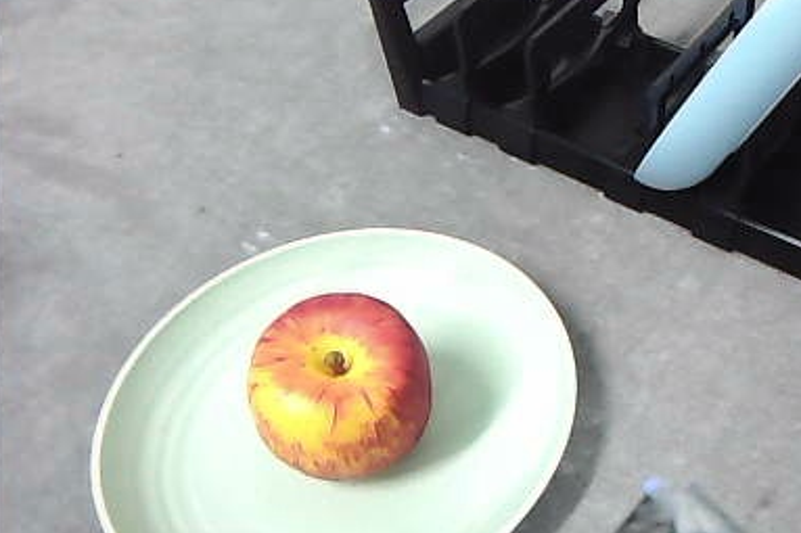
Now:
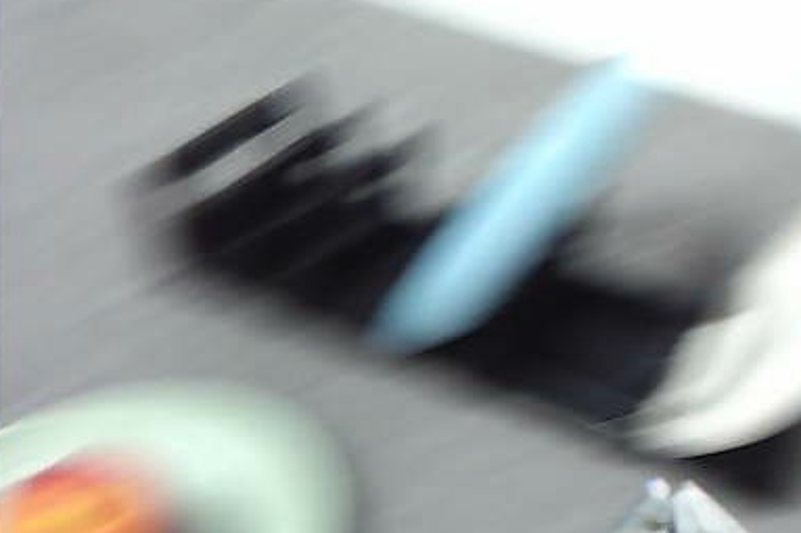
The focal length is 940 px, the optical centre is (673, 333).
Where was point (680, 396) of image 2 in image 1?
out of view
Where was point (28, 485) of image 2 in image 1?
[275, 324]
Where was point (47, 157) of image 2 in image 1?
out of view
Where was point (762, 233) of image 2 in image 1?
out of view
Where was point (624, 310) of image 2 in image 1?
out of view
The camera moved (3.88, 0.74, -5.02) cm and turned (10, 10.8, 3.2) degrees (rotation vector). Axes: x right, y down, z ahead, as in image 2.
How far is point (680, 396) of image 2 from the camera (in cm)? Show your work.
Same point in image 1: out of view, so can't triangulate
Depth ~ 52.3 cm
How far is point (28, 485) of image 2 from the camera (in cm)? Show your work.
Same point in image 1: (275, 324)
Lens distortion: small
Without the rotation = (275, 324) rotated by (-10, -10.8, -3.2) degrees = (40, 529)
Disparity in y = 529 - 485 = 44 px
Pixels from centre = 529 - 333 = 196 px
Depth = (focal length * move down - pixels from centre * move ahead) / disparity = (940 * 0.74 - 196 * (-5.02)) / 44 = (695.6 - (-983.92)) / 44 = 1679.52 / 44 = 38.2 cm
